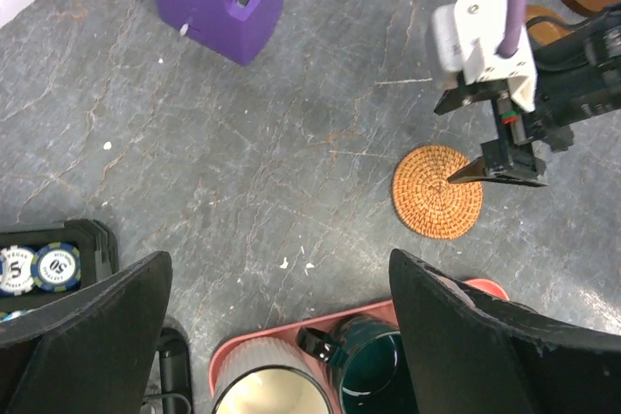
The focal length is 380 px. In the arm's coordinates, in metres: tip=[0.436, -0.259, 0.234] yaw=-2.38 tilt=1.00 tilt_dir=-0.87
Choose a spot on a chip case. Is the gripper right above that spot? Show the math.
Chip case: pixel (3, 267)
Where the gripper would land: (260, 257)
Error right in the image ≈ -0.208 m
Error up in the image ≈ -0.008 m
Image right, in the arm's axes = (cos(yaw), sin(yaw)) = (cos(-2.38), sin(-2.38)) = (-0.724, -0.690)
Image up, in the arm's axes = (-sin(yaw), cos(yaw)) = (0.690, -0.724)
Move = error right × image right + error up × image up = -0.208 × (-0.724, -0.690) + (-0.008) × (0.690, -0.724) = (0.145, 0.149) m
New position = tip + move = (0.436, -0.259) + (0.145, 0.149) = (0.581, -0.110) m
Distance to move = √(0.145² + 0.149²) = 0.208 m
Lined up (within 0.02 m)? 0.208 ≥ 0.02, so no
